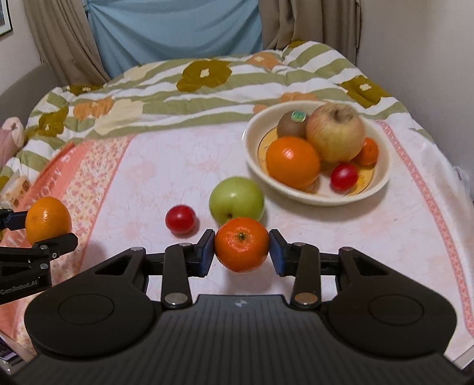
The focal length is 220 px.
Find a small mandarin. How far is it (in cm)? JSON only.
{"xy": [241, 243], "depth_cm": 12.1}
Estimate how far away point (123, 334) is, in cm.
3.8
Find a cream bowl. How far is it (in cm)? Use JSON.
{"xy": [382, 181], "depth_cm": 20.7}
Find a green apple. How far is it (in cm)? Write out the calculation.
Position in the image: (236, 198)
Endpoints: (208, 203), (264, 196)
Apparent span = sqrt((264 - 208)**2 + (203 - 196)**2) = 56 px
Real span ~ 5.4 cm
Distance = focal length * real span / apparent span = 220 * 5.4 / 56 = 21.2 cm
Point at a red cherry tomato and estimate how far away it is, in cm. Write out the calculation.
Position in the image: (180, 219)
Endpoints: (180, 205), (180, 234)
Apparent span = 234 - 205 = 29 px
Real span ~ 3.0 cm
Distance = focal length * real span / apparent span = 220 * 3.0 / 29 = 22.8 cm
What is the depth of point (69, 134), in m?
0.787
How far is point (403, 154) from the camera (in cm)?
27.8
